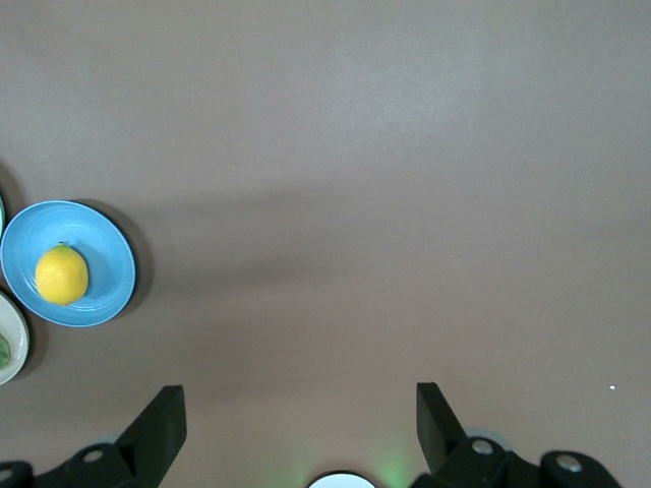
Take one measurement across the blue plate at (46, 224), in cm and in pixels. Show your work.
Actual span ~ 19.8 cm
Edges: (18, 213), (117, 312)
Span in pixels = sqrt((117 - 18)**2 + (312 - 213)**2) = 140 px
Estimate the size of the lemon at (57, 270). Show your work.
Actual span ~ 8.0 cm
Edges: (45, 252), (77, 299)
Span in pixels = sqrt((77 - 45)**2 + (299 - 252)**2) = 57 px
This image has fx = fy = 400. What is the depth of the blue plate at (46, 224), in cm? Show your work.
Distance = focal length * actual span / span in pixels = 400 * 19.8 / 140 = 56.6 cm
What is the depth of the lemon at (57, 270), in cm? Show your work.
Distance = focal length * actual span / span in pixels = 400 * 8.0 / 57 = 56.1 cm
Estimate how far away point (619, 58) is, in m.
0.531
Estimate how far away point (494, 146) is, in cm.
56.1
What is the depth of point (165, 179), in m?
0.575
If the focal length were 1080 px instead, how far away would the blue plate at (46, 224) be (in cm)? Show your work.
Distance = focal length * actual span / span in pixels = 1080 * 19.8 / 140 = 152.7 cm
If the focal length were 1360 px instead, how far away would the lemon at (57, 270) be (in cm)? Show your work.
Distance = focal length * actual span / span in pixels = 1360 * 8.0 / 57 = 190.9 cm
